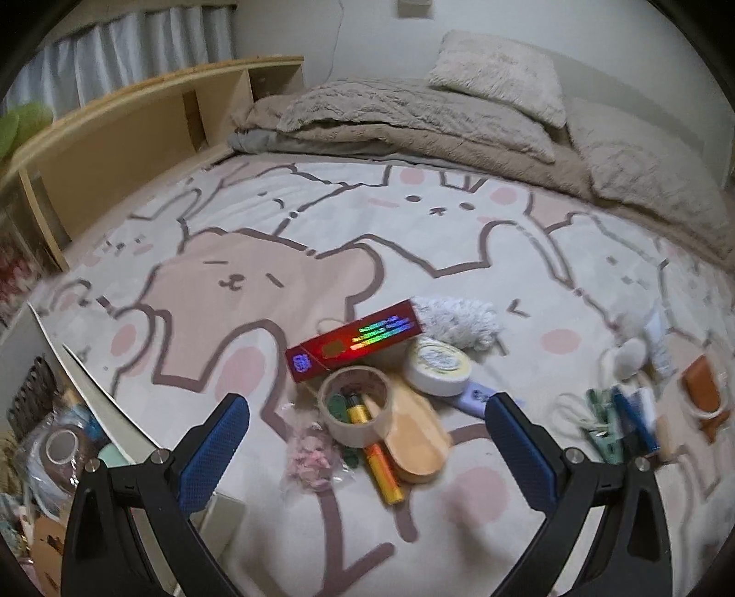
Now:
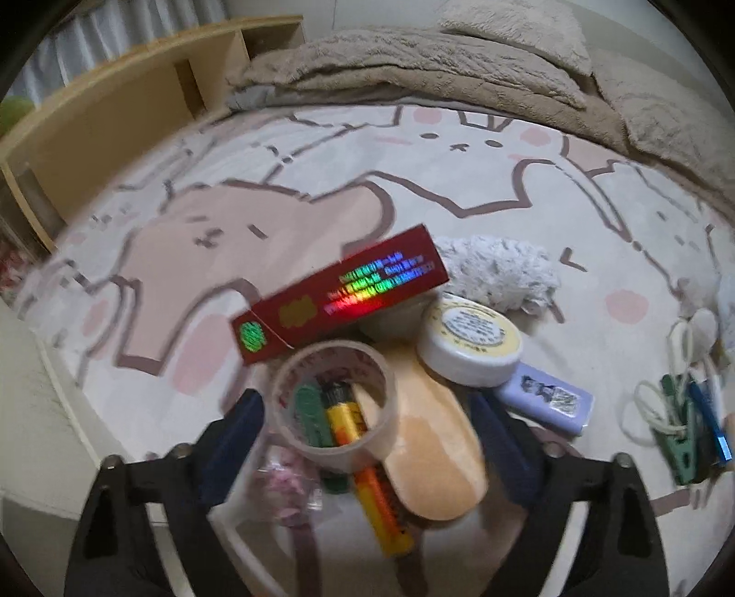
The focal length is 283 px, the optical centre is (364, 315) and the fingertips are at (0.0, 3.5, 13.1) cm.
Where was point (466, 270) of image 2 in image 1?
[435, 321]
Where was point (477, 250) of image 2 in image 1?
[444, 307]
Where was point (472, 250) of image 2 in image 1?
[440, 308]
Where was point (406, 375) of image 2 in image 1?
[396, 387]
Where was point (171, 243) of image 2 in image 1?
[198, 282]
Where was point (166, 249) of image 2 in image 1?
[192, 287]
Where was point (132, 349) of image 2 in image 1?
[168, 370]
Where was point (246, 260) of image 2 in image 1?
[268, 304]
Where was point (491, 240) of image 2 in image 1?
[453, 301]
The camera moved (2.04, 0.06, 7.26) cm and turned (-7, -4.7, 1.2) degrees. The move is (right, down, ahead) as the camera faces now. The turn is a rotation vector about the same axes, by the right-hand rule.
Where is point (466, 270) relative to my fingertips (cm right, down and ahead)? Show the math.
Match in image 1: (435, 321)
Lens distortion: too large to triangulate
Depth by eye ≈ 13.9 cm
Right of the camera ≈ 5.3 cm
Down from the camera ≈ -2.3 cm
Offset = (right, down, depth) - fingertips = (5.3, -2.3, 13.9) - (0.0, 3.5, 13.1) = (5.3, -5.8, 0.8) cm
Between the fingers? no
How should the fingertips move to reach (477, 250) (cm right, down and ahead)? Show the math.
Match in image 1: (444, 307)
Lens distortion: too large to triangulate
Depth by eye ≈ 13.7 cm
Right of the camera ≈ 5.9 cm
Down from the camera ≈ -3.4 cm
Offset = (right, down, depth) - fingertips = (5.9, -3.4, 13.7) - (0.0, 3.5, 13.1) = (5.9, -6.9, 0.6) cm
Between the fingers? no
